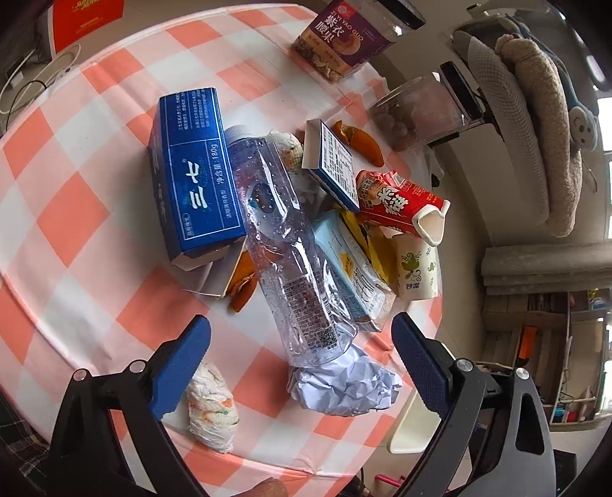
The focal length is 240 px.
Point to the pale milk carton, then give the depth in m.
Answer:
[352, 268], 0.216 m

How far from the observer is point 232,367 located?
6.85 inches

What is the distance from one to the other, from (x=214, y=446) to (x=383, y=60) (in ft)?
4.448

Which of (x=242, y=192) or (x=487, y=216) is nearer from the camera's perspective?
(x=242, y=192)

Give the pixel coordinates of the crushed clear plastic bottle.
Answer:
[283,245]

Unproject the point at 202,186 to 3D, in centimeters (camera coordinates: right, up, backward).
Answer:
(-5.5, 3.7, -12.0)

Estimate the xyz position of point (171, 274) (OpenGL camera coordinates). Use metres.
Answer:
(-0.097, -0.016, -0.158)

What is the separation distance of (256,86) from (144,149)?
140 mm

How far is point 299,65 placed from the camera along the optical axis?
9.58 inches

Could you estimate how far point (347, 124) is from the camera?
0.879 ft

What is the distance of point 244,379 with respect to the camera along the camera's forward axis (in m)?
0.178

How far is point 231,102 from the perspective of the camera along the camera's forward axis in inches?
7.60

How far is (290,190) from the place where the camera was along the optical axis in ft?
0.550

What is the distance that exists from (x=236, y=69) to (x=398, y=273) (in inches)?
12.22

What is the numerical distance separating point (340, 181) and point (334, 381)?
0.159 metres

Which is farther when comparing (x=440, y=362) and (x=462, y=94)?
(x=462, y=94)

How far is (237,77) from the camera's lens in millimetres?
197

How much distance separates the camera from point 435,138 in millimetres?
285

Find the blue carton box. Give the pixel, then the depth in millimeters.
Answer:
(191, 184), 117 millimeters
